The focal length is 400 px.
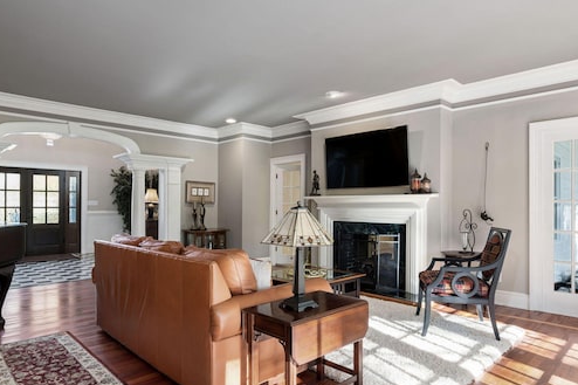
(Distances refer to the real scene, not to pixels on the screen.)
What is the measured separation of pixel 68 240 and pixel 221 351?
26.1 feet

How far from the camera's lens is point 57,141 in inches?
331

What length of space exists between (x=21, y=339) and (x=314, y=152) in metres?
4.09

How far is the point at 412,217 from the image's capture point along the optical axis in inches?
183

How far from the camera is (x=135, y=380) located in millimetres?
2423

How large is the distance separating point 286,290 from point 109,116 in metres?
4.62

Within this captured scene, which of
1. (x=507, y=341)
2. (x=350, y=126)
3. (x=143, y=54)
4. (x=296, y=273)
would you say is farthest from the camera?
(x=350, y=126)

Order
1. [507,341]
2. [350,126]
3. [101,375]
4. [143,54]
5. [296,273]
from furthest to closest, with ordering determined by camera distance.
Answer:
[350,126]
[143,54]
[507,341]
[101,375]
[296,273]

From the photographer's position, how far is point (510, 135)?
4276 millimetres

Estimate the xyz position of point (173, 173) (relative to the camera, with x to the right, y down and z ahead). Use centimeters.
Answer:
(-185, -29, 640)

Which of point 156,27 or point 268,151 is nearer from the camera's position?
point 156,27

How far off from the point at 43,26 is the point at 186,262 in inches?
88.7

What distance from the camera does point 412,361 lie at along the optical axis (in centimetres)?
267

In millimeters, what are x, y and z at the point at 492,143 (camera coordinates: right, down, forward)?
(2230, -535, 4402)

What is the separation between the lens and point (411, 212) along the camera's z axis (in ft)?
15.3

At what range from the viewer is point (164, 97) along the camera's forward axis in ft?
16.5

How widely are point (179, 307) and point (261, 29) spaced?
214cm

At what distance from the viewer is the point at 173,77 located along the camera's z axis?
4.27 metres

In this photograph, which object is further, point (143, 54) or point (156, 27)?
point (143, 54)

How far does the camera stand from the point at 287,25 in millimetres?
3056

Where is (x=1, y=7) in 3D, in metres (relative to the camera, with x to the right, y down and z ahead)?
(-1.96, -1.26, 2.78)

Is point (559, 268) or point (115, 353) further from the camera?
point (559, 268)

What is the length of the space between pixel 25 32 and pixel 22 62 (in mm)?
790
